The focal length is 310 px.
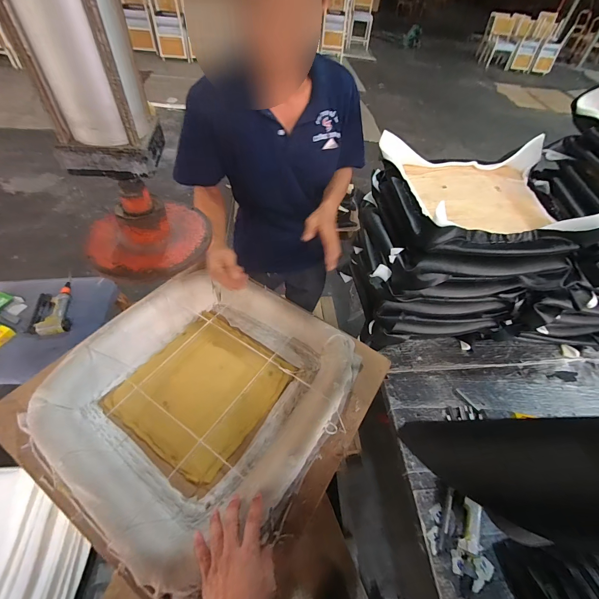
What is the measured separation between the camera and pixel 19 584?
1.00 m

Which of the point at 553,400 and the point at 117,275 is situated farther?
the point at 553,400

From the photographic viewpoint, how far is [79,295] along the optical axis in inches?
50.35

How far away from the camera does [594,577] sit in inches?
22.69

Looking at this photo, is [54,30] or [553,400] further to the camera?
[553,400]

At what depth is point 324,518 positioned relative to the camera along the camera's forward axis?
46.29 inches

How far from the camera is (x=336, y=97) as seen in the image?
714 millimetres

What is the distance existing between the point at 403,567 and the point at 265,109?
1.73 m

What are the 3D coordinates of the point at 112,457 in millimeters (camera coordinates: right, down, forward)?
(-357, 303, 633)

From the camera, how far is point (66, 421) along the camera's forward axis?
65.5 centimetres

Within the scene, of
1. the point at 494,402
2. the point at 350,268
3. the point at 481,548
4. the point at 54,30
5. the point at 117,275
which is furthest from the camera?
the point at 350,268

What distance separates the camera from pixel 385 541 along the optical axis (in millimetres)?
1377

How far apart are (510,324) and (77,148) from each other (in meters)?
1.24

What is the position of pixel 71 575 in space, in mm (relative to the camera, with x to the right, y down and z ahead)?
(-795, 968, 1177)

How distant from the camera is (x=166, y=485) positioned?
0.61m

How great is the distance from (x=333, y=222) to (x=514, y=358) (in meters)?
0.94

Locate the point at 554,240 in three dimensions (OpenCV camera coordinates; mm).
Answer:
(658, -153, 757)

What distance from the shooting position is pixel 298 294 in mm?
1271

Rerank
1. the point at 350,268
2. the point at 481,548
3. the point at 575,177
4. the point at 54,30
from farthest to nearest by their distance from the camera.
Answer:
the point at 350,268
the point at 575,177
the point at 481,548
the point at 54,30

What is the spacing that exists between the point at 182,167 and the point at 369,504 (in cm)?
156.2

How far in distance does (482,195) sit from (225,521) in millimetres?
1034

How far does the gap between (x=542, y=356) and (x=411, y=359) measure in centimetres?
53.4
